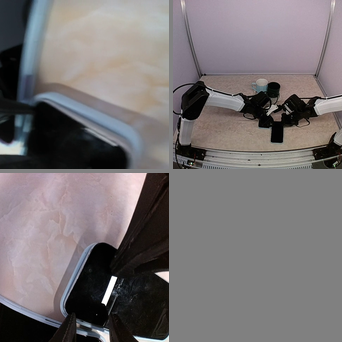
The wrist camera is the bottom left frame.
Estimate the camera's range to the case at (x=70, y=282). I need it in inches.
4.1 inches
In this picture, how far from the camera is the phone at (x=150, y=310), in inches?
4.5 inches
Who is nearer to the camera, the spot at (x=66, y=190) or the spot at (x=75, y=277)?
the spot at (x=75, y=277)
Report the depth value at the spot at (x=69, y=214). I need it in inches.
4.9 inches
distance camera the spot at (x=119, y=274)
I need it in inches.
3.7 inches
